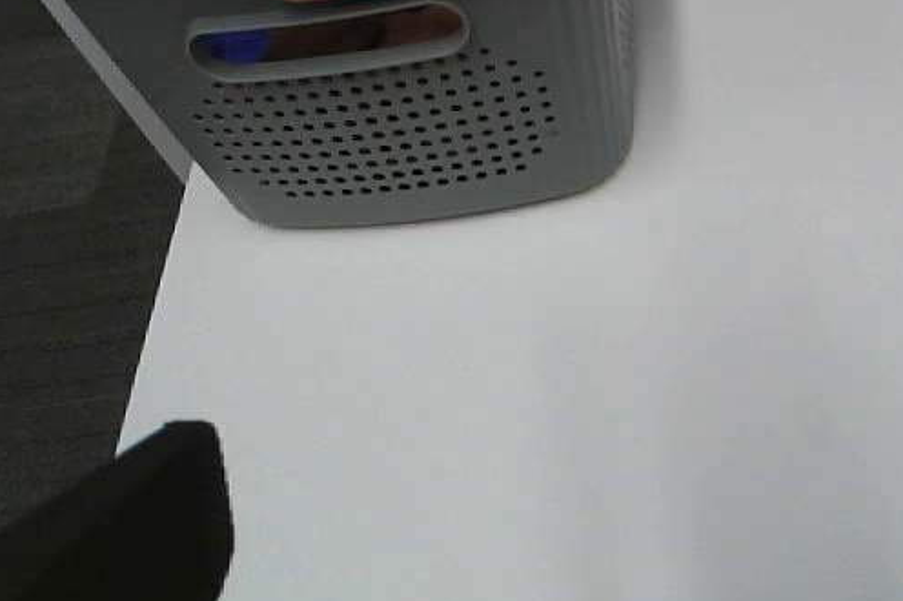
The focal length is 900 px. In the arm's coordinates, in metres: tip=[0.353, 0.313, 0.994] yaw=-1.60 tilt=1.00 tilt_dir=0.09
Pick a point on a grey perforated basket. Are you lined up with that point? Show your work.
Grey perforated basket: pixel (512, 113)
Spot straight below the gripper: below the image
Error right in the image ≈ -0.059 m
Error up in the image ≈ 0.251 m
Image right, in the arm's axes = (cos(yaw), sin(yaw)) = (cos(-1.60), sin(-1.60)) = (-0.029, -1.000)
Image up, in the arm's axes = (-sin(yaw), cos(yaw)) = (1.000, -0.029)
Move = error right × image right + error up × image up = -0.059 × (-0.029, -1.000) + 0.251 × (1.000, -0.029) = (0.253, 0.052) m
New position = tip + move = (0.353, 0.313) + (0.253, 0.052) = (0.606, 0.365) m
Distance to move = √(0.253² + 0.052²) = 0.258 m
Lined up (within 0.02 m)? 0.258 ≥ 0.02, so no
